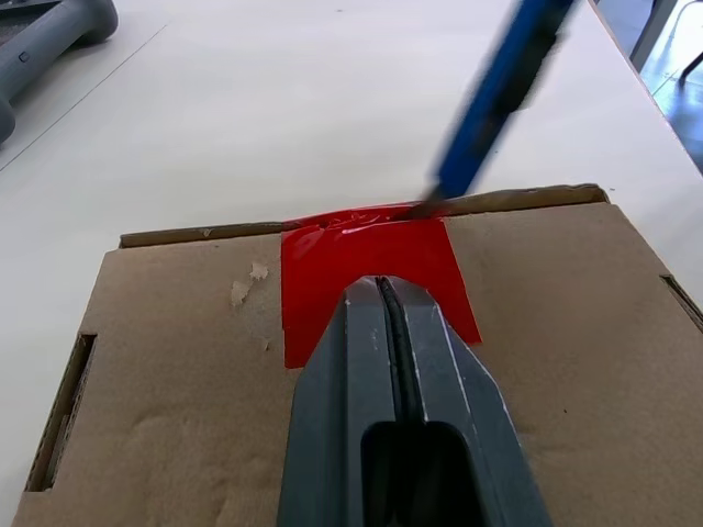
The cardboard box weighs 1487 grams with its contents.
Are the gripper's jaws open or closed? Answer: Closed, or very nearly so
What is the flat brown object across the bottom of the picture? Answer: A cardboard box
How far does the red tape at (331, 258) lie from the point of view of this shot? Roughly is fine. Answer: 5 inches.
depth from camera for point (475, 228)
Roughly is fine. Answer: 5 inches.
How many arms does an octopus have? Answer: Eight arms
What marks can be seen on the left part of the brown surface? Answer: There are a few small, pale torn patches where the surface has been scuffed.
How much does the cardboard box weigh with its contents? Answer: The cardboard box weighs 1487 grams with its contents.
